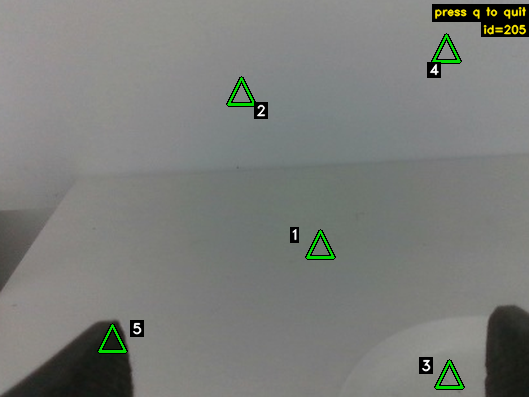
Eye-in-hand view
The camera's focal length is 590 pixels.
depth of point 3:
34 cm
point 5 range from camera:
11 cm
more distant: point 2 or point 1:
point 2
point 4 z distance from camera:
60 cm
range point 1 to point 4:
26 cm
